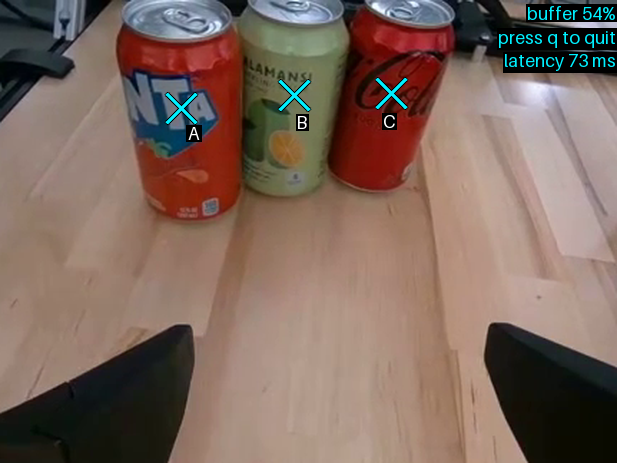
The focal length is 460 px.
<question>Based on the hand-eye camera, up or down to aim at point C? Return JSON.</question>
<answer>{"estimate": "up"}</answer>
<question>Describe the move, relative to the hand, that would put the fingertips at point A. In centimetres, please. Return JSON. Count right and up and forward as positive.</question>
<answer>{"right_cm": -7.3, "up_cm": 4.6, "forward_cm": 15.6}</answer>
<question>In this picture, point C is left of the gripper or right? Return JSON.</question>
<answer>{"estimate": "right"}</answer>
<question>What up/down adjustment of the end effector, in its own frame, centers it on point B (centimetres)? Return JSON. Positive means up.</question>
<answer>{"up_cm": 5.1}</answer>
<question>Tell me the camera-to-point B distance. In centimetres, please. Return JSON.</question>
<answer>{"estimate_cm": 27.0}</answer>
